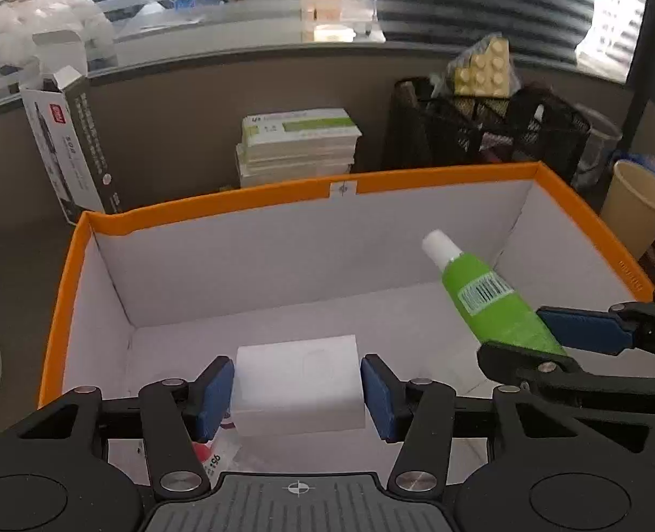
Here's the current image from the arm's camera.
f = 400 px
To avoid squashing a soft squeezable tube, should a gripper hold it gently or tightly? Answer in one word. Gently
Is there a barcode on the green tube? Yes, the green tube has a barcode on it.
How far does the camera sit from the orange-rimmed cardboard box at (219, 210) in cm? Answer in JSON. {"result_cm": 20.1}
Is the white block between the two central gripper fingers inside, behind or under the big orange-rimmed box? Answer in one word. Inside
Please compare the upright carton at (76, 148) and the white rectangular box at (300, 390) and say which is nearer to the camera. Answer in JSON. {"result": "white rectangular box"}
